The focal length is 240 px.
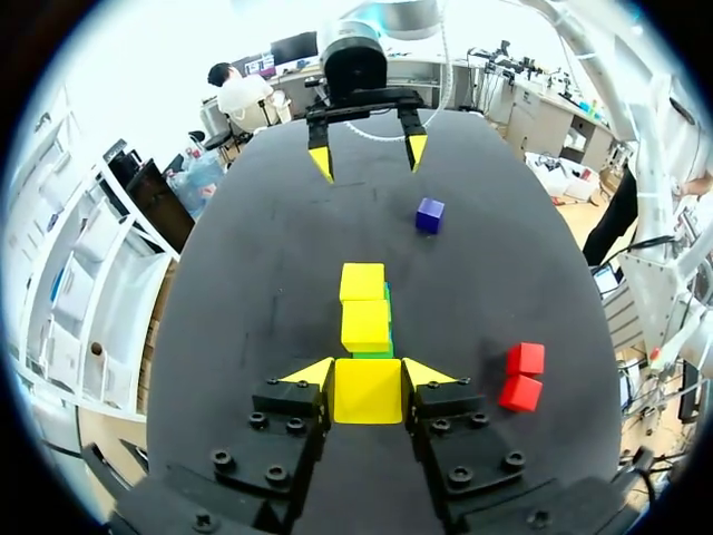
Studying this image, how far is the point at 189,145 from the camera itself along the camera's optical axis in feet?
4.569

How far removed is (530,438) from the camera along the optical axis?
15.5cm

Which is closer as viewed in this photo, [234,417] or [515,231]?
[234,417]

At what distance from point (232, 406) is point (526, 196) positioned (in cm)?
54.0

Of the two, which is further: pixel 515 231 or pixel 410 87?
pixel 410 87

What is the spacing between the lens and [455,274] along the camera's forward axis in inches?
10.54

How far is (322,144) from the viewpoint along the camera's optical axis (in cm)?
22.1

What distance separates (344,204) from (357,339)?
0.247 metres

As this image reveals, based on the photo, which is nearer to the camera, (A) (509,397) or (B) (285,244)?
(A) (509,397)

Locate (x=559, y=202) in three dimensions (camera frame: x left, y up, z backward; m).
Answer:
(-1.605, 0.587, -1.400)

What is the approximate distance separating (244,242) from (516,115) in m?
2.178

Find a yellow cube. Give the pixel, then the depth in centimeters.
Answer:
(368, 389), 9.8 centimeters

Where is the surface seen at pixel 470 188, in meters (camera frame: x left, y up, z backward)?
(-0.173, 0.140, -0.348)

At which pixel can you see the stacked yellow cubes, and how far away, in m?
[363, 324], 0.151 m

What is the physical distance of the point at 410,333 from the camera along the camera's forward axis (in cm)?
23.5

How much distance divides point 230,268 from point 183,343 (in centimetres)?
13.2

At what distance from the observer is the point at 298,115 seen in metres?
2.124

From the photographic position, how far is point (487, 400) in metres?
0.189

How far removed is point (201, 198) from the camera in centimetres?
157.3
